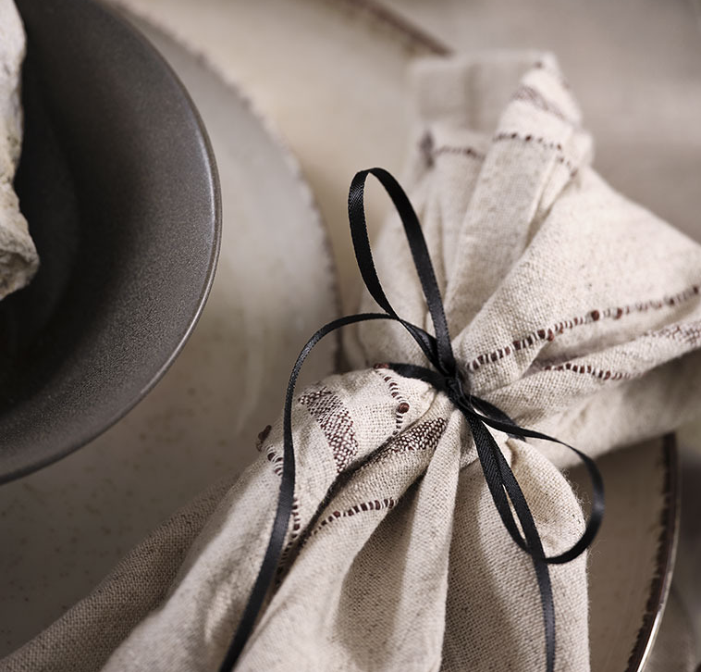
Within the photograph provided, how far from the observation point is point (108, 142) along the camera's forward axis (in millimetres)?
408

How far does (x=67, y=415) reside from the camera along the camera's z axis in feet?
1.14

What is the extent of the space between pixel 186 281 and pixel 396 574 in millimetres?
136

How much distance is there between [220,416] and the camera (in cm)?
43

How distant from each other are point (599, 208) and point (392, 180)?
0.10m

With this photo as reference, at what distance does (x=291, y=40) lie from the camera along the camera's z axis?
55 cm

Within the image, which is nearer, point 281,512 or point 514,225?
point 281,512

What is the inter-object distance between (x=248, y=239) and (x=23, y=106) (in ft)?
0.39

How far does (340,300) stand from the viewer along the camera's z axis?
1.48ft

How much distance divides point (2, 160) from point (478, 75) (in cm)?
25

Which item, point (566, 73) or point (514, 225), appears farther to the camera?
point (566, 73)

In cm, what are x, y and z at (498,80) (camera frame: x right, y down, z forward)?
(8, -14, 50)

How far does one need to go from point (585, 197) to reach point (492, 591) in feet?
0.58

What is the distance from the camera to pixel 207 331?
0.45 m

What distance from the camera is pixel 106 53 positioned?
1.35ft

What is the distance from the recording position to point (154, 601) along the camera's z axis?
36 centimetres

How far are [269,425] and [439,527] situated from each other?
90 mm

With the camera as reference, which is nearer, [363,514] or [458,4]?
[363,514]

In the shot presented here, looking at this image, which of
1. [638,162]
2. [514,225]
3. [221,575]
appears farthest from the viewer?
[638,162]

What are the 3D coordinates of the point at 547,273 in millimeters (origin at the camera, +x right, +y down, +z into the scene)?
(80, -25, 375)

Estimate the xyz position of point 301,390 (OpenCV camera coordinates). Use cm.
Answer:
(-2, 2, 42)

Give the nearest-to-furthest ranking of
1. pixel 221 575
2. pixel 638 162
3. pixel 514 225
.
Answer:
pixel 221 575 < pixel 514 225 < pixel 638 162

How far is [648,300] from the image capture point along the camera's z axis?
1.30ft
